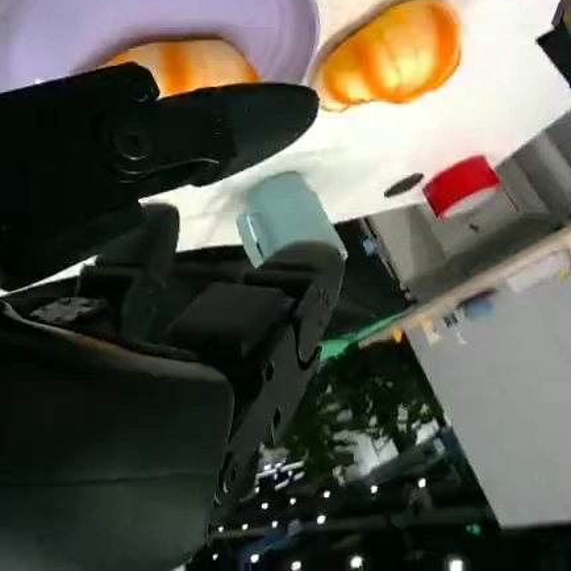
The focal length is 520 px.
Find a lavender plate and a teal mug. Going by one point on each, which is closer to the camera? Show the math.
Lavender plate: pixel (87, 7), depth: about 24.0 cm
Teal mug: pixel (283, 216), depth: about 49.0 cm
Compare the depths: 24.0 < 49.0
Closer to the camera: lavender plate
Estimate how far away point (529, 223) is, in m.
2.05
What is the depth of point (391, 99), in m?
0.36
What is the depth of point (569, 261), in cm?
192.9
